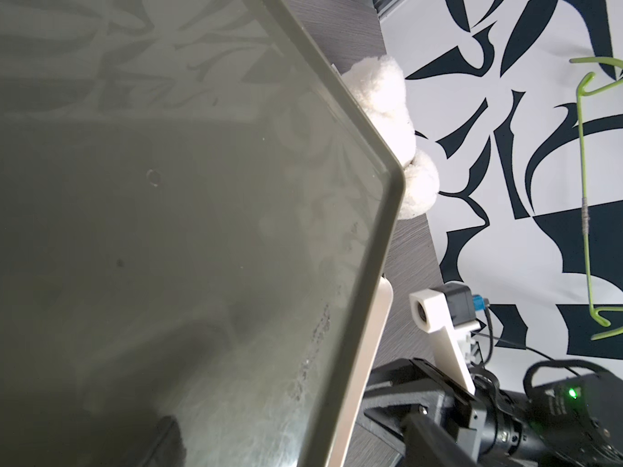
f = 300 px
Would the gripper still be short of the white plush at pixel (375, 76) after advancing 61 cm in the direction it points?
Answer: No.
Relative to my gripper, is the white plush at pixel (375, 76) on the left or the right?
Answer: Right, I think.
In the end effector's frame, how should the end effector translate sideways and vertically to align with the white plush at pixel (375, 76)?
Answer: You'd move 10.7 cm to the right and 11.0 cm up.
